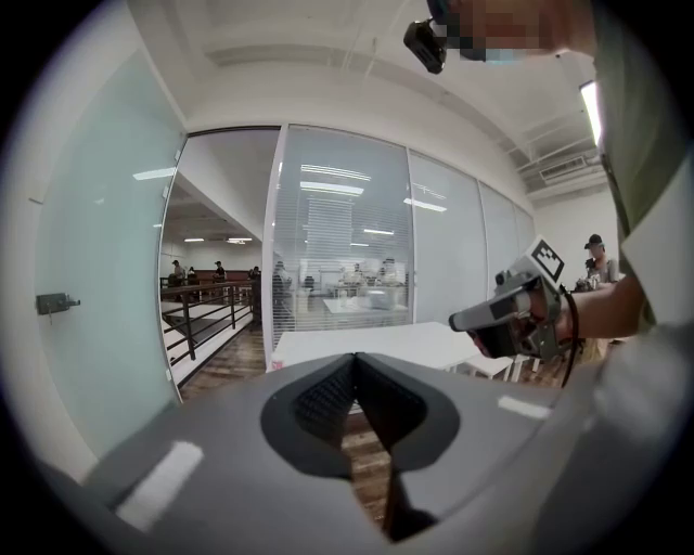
[request] dist the surface at (238, 295) to the surface at (420, 333), in metres?
[reply] Approximately 4.04 m.
[request] Tell me the distance from the viewpoint to the surface at (233, 352). Report lengths in metres.
[reply] Approximately 1.94 m.
[request] How far away does the surface at (220, 237) sit from the point where this was shot, in metres?
[reply] Approximately 4.17 m.
[request] Give the depth of the surface at (420, 333) relative to the camera. Report lengths in metres.
[reply] Approximately 1.01 m.
[request] hey which is further back, the surface at (226, 345) or the surface at (330, 235)
[reply] The surface at (226, 345).
[request] Looking at this photo, what's the depth of the surface at (238, 295), in metres?
[reply] Approximately 3.51 m.
[request] Give me the range from the camera to the surface at (479, 214). Report lengths in metres.
[reply] Approximately 1.51 m.
